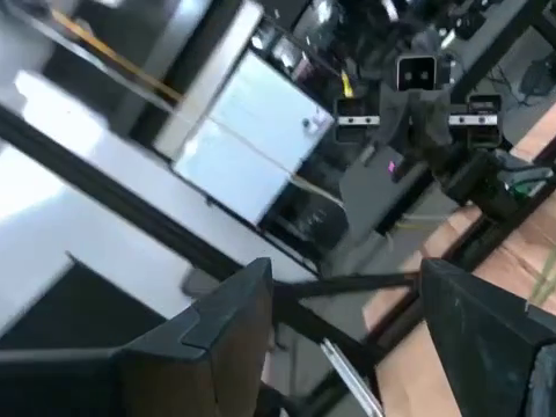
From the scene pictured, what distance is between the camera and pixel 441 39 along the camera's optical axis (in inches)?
41.72

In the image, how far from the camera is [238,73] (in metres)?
3.004

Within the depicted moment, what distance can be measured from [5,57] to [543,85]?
12.240 ft

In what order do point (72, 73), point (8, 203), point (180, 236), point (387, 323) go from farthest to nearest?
point (72, 73) → point (8, 203) → point (387, 323) → point (180, 236)

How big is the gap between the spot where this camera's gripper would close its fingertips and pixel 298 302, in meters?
0.542

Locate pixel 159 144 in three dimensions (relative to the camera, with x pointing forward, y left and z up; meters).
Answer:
(3.420, 1.028, 0.564)

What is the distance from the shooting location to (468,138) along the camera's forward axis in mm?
396

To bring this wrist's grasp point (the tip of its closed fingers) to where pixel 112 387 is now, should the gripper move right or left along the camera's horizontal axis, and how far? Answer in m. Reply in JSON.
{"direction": "left", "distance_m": 0.038}

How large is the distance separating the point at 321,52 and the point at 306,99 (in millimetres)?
596

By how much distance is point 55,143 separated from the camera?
592 mm

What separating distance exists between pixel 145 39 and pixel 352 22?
173.2 centimetres

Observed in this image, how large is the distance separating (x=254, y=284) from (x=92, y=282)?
2486mm

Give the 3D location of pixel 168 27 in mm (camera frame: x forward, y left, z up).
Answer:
(3087, 862, 1444)

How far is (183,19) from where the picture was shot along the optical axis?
120.39 inches

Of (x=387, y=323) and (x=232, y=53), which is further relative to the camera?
(x=232, y=53)

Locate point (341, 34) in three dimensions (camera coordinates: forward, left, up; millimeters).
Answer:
(3245, -557, 1528)

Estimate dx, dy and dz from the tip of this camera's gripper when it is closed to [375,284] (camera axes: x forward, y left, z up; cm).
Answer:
(51.7, -14.4, -11.0)

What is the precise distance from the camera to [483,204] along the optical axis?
0.564 meters

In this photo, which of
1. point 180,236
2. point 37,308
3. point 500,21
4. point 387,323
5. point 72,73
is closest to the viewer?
point 180,236

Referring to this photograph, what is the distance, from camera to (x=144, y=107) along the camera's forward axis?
3.331 metres

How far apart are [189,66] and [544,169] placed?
10.177 ft

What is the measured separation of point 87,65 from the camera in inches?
128.31

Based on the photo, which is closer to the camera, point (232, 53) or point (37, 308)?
point (37, 308)

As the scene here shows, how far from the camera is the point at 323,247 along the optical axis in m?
3.580

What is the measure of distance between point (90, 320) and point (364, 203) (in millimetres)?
1770

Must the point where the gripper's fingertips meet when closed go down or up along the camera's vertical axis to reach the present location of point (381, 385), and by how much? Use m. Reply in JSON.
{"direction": "down", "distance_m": 0.284}

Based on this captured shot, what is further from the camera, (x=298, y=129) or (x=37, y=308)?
(x=298, y=129)
